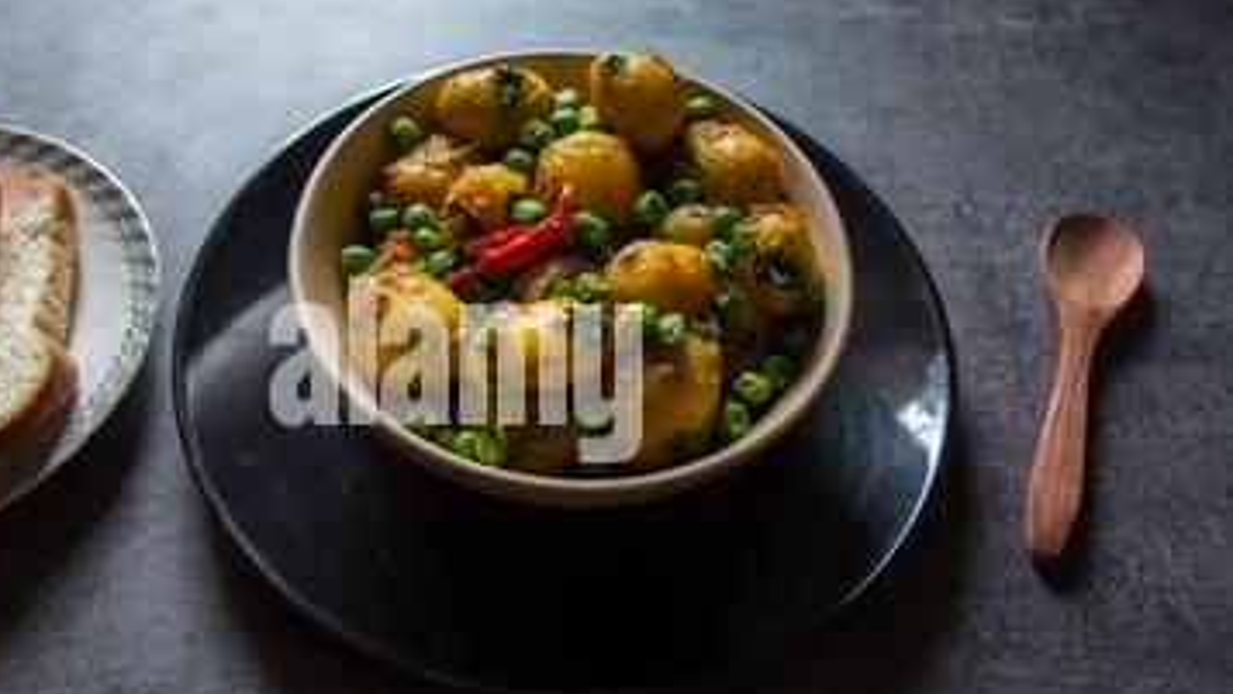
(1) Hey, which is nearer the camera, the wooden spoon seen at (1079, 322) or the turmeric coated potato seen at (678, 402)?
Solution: the turmeric coated potato
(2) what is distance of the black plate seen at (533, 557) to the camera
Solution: 0.493 m
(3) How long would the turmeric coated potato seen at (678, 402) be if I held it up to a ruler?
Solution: 0.039 m
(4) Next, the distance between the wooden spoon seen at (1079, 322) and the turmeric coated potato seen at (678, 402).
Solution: 0.190 m
